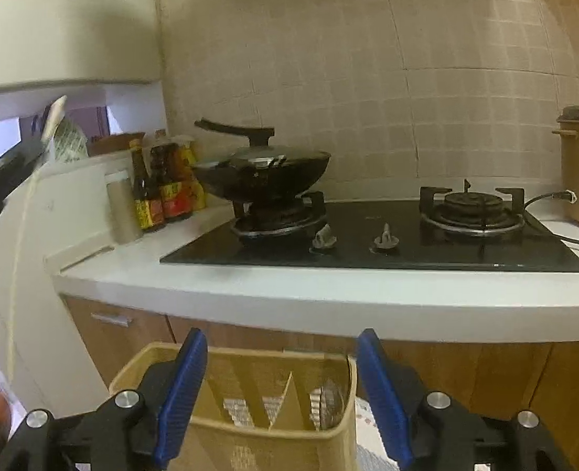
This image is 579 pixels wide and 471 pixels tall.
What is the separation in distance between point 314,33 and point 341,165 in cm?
40.6

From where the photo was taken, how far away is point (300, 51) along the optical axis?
32.90 inches

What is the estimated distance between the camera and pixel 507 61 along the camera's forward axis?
2.056 ft

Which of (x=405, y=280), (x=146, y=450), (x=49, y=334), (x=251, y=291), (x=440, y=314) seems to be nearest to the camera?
(x=146, y=450)

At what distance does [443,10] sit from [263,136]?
624 millimetres

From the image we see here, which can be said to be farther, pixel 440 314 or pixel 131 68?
pixel 131 68

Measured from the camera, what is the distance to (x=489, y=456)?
5.9 cm

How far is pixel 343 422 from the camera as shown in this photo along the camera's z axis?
0.157 metres

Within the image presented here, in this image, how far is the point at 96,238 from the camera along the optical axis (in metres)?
0.768

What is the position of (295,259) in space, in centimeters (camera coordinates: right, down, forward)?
(0.8, 3.6, 49.0)

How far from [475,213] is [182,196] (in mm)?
805

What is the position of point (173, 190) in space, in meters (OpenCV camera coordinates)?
(-0.349, -0.140, 0.929)

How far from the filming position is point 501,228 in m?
0.478

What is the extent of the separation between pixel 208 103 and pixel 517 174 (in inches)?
38.34

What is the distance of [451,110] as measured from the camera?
741 mm

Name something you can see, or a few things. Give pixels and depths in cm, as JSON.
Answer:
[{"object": "tan divided basket", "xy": [264, 452], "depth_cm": 16.9}, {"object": "black gas hob", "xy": [368, 243], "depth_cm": 51.1}, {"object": "lidded wok", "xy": [264, 169], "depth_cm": 55.7}, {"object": "white counter", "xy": [338, 293], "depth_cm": 38.1}]

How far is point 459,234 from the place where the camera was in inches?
19.53

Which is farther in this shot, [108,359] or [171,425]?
[108,359]
